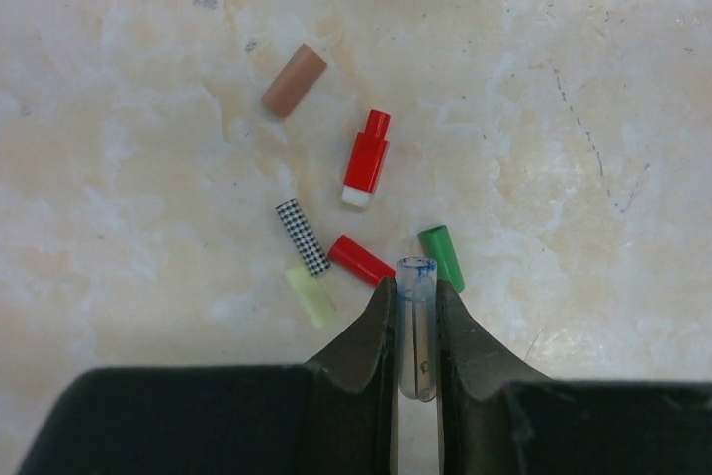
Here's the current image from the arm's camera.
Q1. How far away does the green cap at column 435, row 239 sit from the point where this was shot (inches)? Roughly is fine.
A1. 7 in

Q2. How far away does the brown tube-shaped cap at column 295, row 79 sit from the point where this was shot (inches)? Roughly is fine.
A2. 7 in

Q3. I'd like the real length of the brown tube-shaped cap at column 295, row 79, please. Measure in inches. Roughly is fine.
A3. 1 in

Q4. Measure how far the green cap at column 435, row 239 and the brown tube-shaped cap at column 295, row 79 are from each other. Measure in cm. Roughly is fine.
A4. 9 cm

